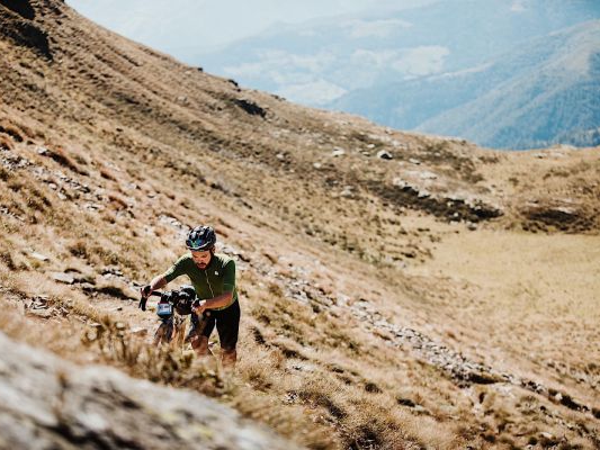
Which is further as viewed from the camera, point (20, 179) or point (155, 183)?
point (155, 183)

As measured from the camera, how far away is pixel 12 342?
10.1 ft

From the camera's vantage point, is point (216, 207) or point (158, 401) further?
point (216, 207)

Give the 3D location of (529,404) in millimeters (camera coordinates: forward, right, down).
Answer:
(15007, 7971, 6228)

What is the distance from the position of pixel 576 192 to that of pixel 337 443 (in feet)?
208

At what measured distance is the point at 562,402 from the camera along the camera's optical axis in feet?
55.4

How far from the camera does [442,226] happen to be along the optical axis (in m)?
54.6

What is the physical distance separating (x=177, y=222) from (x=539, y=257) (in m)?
39.3

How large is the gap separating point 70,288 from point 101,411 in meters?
8.55

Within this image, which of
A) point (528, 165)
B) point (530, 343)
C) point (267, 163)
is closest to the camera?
point (530, 343)

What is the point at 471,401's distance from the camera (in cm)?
1447

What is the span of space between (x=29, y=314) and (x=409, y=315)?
1936cm

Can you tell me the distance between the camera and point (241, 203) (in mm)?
38655

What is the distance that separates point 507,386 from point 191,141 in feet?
141

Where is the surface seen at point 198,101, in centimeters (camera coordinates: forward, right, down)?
(6246, -1436, -1751)

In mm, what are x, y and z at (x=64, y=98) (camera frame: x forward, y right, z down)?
(36595, -19427, -10471)

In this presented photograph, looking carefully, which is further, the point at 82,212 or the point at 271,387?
the point at 82,212

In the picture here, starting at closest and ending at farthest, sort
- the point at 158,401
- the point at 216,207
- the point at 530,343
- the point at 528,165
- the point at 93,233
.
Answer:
the point at 158,401, the point at 93,233, the point at 530,343, the point at 216,207, the point at 528,165

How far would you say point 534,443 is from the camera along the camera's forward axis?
12.5 m

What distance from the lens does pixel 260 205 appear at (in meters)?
42.6

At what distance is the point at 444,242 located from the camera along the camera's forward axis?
50.3m

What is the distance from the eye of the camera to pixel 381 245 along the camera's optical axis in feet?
149

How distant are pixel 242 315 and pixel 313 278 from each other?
30.9ft
